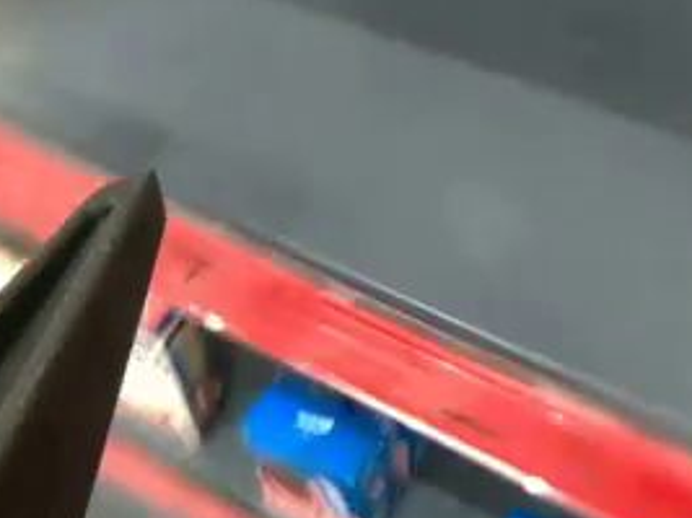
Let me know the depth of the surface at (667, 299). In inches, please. Approximately 13 in.
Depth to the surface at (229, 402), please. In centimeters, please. Approximately 78 cm.
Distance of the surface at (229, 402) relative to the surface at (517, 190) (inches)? Approximately 19 in.
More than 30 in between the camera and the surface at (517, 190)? No.
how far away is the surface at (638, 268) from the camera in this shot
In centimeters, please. Approximately 33 cm.
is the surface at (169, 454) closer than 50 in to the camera Yes.
